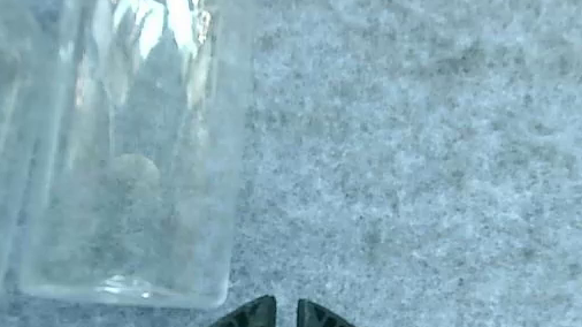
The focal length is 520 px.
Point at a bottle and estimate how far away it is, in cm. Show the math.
Position in the image: (131, 218)
Edges: (54, 107), (242, 129)
Span in the image = √((242 - 54)² + (129 - 107)²) = 189 px
Real span ≈ 4.8 cm
Distance = focal length · real span / span in the image = 520 · 4.8 / 189 = 13.2 cm
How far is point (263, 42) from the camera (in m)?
0.14
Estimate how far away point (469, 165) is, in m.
0.14
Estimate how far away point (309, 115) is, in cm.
14.0
